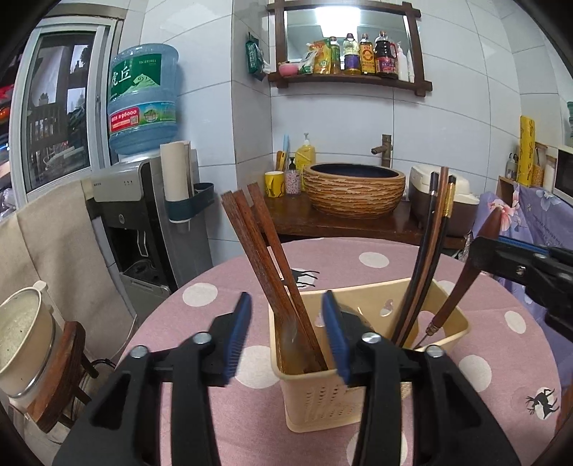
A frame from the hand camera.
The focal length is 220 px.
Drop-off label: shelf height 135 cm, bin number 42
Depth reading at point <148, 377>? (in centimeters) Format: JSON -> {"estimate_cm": 5.3}
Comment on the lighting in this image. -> The scene is evenly and brightly lit, with a bright reflection in the mirror on the wall.
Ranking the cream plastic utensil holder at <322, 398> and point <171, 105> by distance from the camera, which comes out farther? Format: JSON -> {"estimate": "point <171, 105>"}
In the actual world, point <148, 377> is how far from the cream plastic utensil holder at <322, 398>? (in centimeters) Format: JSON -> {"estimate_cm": 11.1}
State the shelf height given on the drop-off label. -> 135 cm
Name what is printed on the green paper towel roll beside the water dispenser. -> The paper towel roll is white, not green.
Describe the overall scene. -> A robot gripper reaches over a table with a pink, white-dotted cloth, where a cream plastic holder contains several long, thin utensils. Behind it is a tiled kitchen area with a water dispenser, a woven-look basin on a wooden counter, and a mirrored shelf of bottles and packets.
